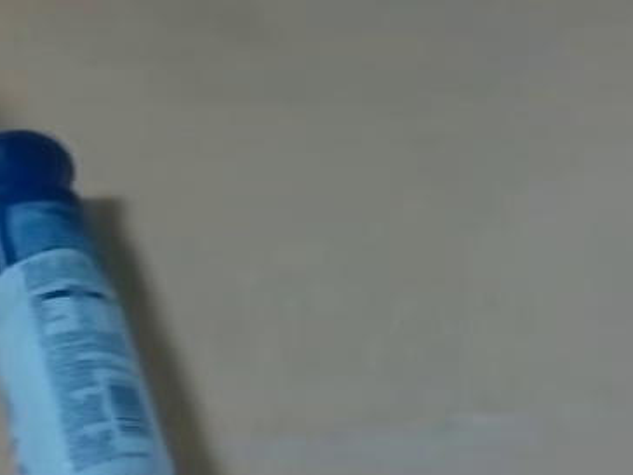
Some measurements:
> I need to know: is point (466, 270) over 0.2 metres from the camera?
Yep
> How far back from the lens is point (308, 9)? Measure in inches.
The depth is 22.8 inches.
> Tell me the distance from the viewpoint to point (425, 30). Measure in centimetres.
Depth: 56.7 centimetres.
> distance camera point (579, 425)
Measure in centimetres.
Estimated at 40.4 centimetres.
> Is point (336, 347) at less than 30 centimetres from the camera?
Nope
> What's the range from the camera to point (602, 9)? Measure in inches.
About 22.8 inches from the camera.
